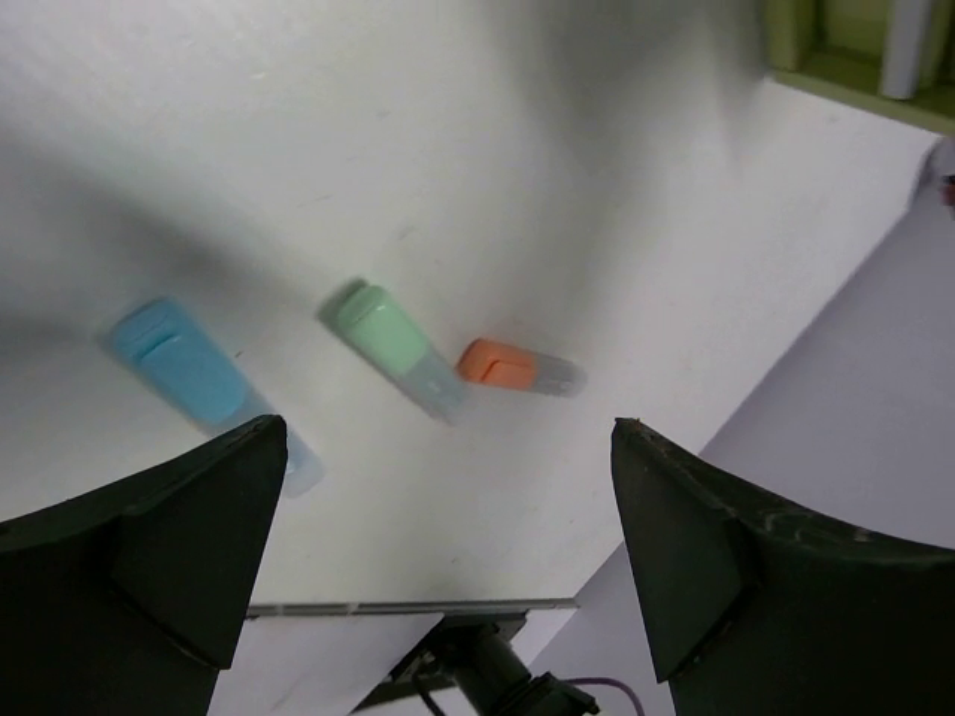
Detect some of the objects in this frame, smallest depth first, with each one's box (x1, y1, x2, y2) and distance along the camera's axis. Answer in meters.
orange capped tube: [457, 339, 586, 397]; 0.299 m
green box: [764, 0, 955, 134]; 0.306 m

